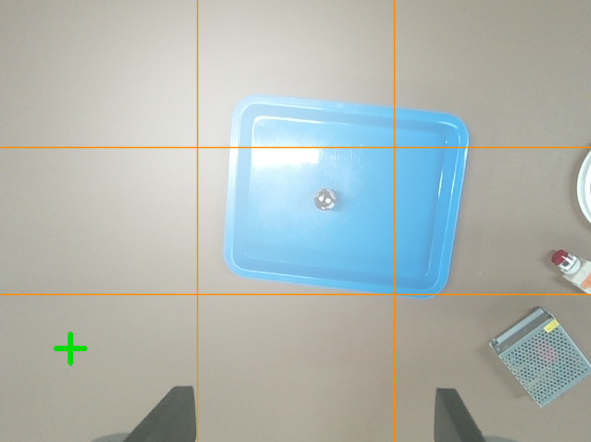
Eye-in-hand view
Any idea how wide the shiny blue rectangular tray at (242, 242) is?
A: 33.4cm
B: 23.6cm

A

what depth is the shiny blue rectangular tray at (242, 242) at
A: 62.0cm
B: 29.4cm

A

